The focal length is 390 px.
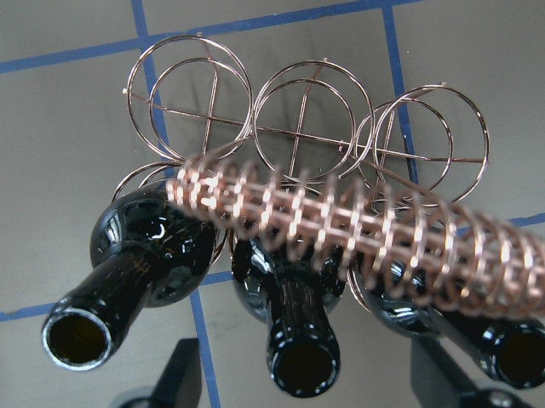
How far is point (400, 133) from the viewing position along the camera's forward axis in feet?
1.28

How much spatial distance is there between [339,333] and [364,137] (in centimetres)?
20.3

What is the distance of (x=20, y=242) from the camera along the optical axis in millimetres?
387

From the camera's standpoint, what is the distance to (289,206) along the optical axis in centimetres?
7.5

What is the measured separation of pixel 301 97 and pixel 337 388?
0.30 metres

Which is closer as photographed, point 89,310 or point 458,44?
point 89,310

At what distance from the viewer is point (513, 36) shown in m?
0.39

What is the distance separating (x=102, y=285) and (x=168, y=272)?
0.193 feet

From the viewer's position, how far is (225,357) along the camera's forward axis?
1.329 ft

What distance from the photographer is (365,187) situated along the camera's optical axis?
0.39 metres

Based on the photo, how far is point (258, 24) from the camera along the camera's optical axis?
14.82 inches

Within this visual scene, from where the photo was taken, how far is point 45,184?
382 mm

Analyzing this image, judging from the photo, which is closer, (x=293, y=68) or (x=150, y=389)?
(x=293, y=68)

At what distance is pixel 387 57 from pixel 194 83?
188 millimetres

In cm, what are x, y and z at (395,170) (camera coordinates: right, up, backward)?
(11.8, 3.1, -39.4)

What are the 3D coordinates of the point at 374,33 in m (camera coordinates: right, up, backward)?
(0.093, 0.163, -0.380)

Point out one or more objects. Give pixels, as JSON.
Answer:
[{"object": "copper wire basket", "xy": [358, 225]}]

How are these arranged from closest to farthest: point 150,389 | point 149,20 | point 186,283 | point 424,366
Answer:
point 424,366, point 186,283, point 149,20, point 150,389
